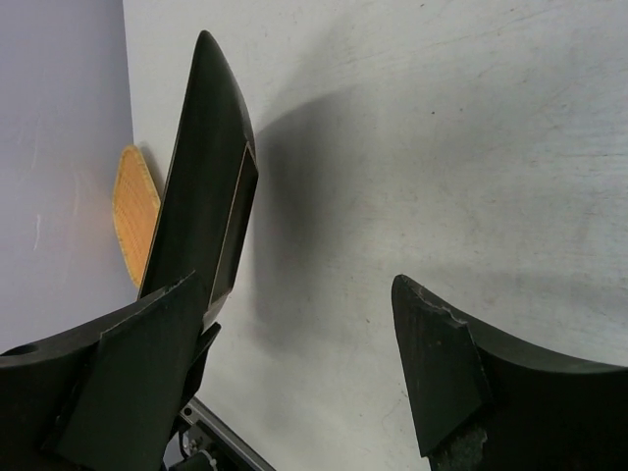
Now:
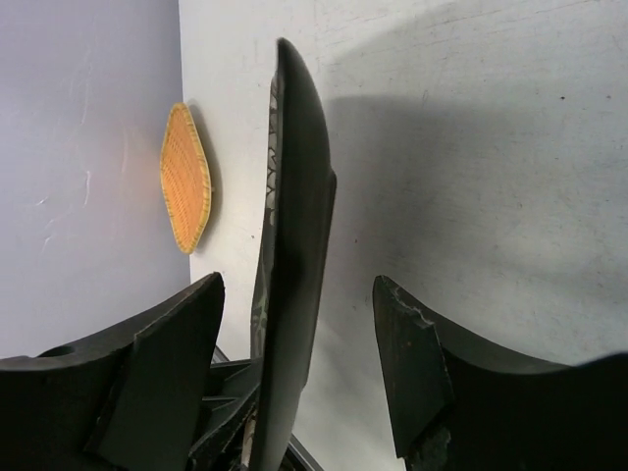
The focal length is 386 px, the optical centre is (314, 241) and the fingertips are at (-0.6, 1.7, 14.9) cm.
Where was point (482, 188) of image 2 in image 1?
[387, 189]
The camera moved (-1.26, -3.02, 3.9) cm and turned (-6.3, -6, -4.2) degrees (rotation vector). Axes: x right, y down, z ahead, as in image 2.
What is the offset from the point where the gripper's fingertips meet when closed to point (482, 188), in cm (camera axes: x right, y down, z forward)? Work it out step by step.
Same point in image 1: (387, 189)
Lens distortion: small
Corrected for the turn = (387, 189) rotated by (6.3, 6, 4.2) degrees = (437, 150)
Parallax in x = 437 - 482 = -45 px
Pixels from centre = 437 - 314 = 123 px
Depth = (focal length * move right - pixels from centre * move ahead) / parallax = (386 * (-1.26) - 123 * 3.9) / (-45) = (-486.36 - 479.7) / (-45) = -966.06 / (-45) = 21.5 cm
Right of the camera = (x - centre x) * depth / focal length = (482 - 314) * 21.5 / 386 = 9.4 cm
Down from the camera = (y - centre y) * depth / focal length = (188 - 241) * 21.5 / 386 = -3.0 cm
From the fingertips = (right, down, depth) - fingertips = (9.4, -3.0, 21.5) - (-0.6, 1.7, 14.9) = (10.0, -4.7, 6.6) cm
Would closing now pinch that exact spot? no
